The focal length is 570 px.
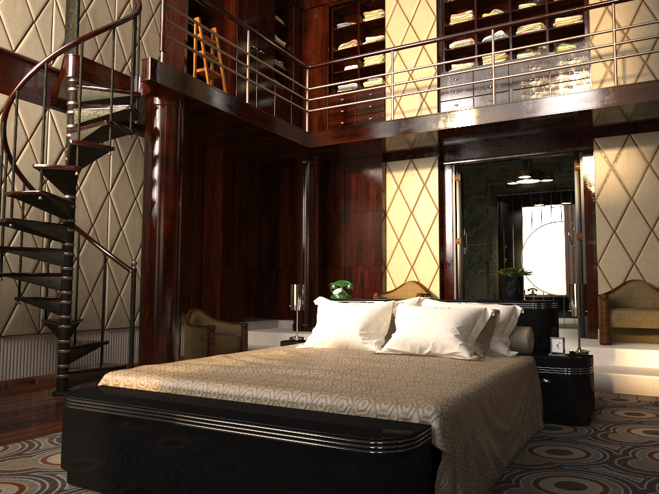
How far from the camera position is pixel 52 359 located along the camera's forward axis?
14.7ft

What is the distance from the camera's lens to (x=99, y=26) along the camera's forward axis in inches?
195

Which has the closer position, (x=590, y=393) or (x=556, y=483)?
(x=556, y=483)

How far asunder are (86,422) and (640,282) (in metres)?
4.64

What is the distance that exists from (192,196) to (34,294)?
6.45ft

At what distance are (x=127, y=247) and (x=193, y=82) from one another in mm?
1646

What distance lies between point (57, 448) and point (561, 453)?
224 centimetres

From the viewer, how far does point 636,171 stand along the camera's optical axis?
16.8 ft

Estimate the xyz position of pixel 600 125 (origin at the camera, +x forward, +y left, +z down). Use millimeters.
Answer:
(5101, -2419, -1090)

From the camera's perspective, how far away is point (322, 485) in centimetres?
155

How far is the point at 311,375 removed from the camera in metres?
2.23

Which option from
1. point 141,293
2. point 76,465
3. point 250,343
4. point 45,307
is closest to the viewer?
point 76,465

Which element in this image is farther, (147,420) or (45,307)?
(45,307)

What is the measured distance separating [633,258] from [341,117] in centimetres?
345

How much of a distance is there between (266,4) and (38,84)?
2.89 meters

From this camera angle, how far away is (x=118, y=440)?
1.93 meters

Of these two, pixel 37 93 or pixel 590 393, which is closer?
pixel 590 393

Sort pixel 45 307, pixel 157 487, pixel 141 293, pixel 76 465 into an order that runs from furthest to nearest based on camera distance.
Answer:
pixel 141 293
pixel 45 307
pixel 76 465
pixel 157 487

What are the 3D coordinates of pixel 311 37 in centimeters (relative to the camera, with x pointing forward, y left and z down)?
(698, 22, -256)

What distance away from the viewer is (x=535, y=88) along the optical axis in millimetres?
5666

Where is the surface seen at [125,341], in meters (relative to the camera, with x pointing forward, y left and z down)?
(5.11, 1.82, 0.84)

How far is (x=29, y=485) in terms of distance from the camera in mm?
2069

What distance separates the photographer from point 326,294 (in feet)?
21.2
